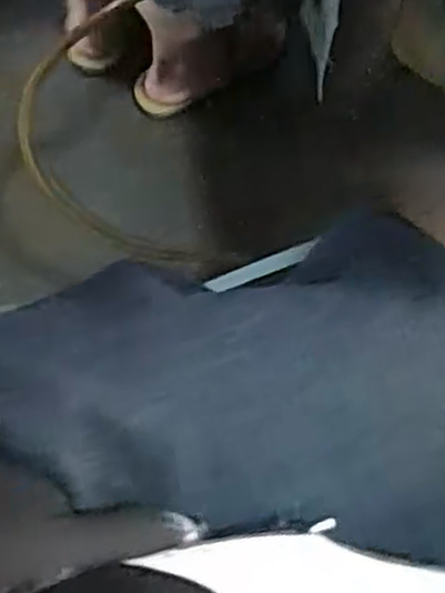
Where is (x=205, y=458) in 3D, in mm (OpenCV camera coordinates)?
(-6, 75, 405)

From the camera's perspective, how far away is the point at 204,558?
38.7 centimetres

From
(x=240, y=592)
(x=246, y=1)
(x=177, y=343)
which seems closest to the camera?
(x=240, y=592)

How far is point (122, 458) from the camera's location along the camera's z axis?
0.403 meters

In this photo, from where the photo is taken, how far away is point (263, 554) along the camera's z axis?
387 millimetres

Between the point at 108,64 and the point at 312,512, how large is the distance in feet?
2.921

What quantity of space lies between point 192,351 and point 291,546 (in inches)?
3.92

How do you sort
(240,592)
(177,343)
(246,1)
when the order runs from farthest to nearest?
(246,1), (177,343), (240,592)

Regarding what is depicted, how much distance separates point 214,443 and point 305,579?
7.2 centimetres

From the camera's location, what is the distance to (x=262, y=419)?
1.321ft

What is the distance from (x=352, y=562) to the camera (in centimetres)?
37.7

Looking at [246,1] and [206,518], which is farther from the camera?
[246,1]

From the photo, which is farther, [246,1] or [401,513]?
[246,1]

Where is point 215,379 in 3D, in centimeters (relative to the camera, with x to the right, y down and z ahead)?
(-0.2, 3.8, 40.2)

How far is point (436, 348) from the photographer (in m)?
0.388

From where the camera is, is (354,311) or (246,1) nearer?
(354,311)

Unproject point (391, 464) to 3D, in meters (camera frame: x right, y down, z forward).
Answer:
(0.082, 0.079, 0.399)

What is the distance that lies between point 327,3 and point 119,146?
21.80 inches

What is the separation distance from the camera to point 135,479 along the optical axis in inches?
15.91

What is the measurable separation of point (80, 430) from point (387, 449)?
0.478ft

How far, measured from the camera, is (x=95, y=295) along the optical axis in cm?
45.6

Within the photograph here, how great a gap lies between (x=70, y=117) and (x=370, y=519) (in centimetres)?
94.5

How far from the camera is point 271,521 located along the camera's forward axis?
0.412 meters
